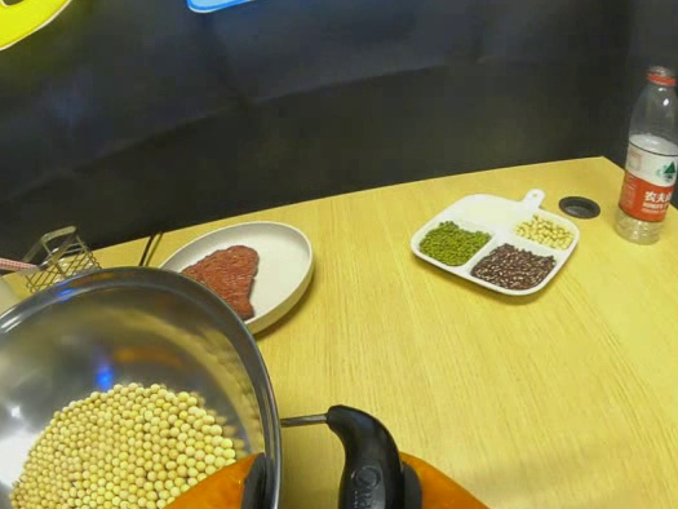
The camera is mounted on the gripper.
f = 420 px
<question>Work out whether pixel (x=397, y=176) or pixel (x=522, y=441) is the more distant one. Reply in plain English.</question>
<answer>In this photo, of pixel (x=397, y=176) and pixel (x=522, y=441), the more distant one is pixel (x=397, y=176).</answer>
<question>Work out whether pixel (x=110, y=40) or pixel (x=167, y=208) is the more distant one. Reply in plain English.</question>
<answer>In this photo, of pixel (x=110, y=40) and pixel (x=167, y=208), the more distant one is pixel (x=167, y=208).</answer>
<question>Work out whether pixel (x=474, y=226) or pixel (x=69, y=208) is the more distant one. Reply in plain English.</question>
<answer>In this photo, of pixel (x=474, y=226) and pixel (x=69, y=208), the more distant one is pixel (x=69, y=208).</answer>
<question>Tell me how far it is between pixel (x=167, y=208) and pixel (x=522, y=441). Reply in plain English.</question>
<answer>Between pixel (x=167, y=208) and pixel (x=522, y=441), the distance is 636 mm.</answer>
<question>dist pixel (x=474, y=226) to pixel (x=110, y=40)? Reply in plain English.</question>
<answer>Taking depth into account, pixel (x=474, y=226) and pixel (x=110, y=40) are 593 mm apart.</answer>
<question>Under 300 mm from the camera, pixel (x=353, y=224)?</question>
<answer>no</answer>
